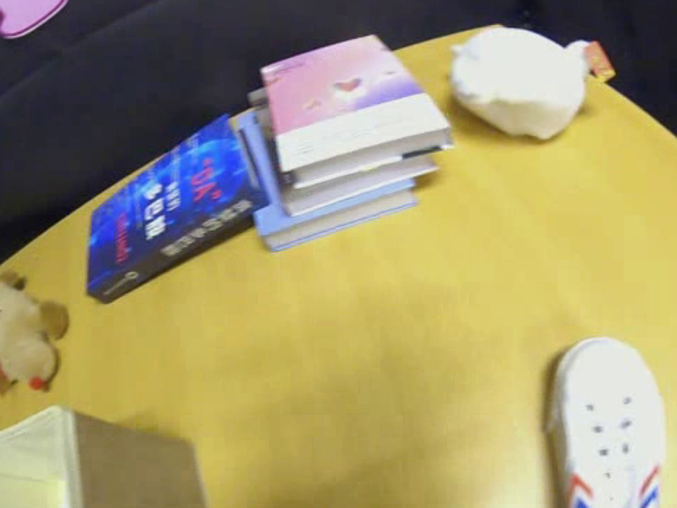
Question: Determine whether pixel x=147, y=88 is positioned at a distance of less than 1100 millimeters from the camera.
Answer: Yes

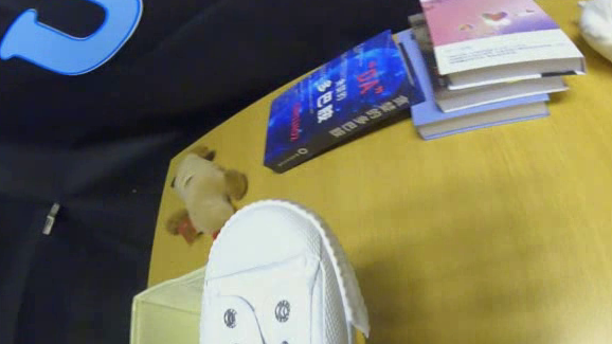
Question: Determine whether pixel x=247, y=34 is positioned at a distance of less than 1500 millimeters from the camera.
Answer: Yes

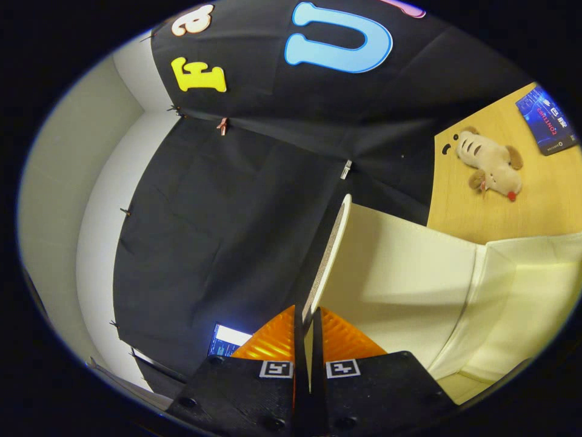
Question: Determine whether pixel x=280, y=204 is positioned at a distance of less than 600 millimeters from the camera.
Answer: No

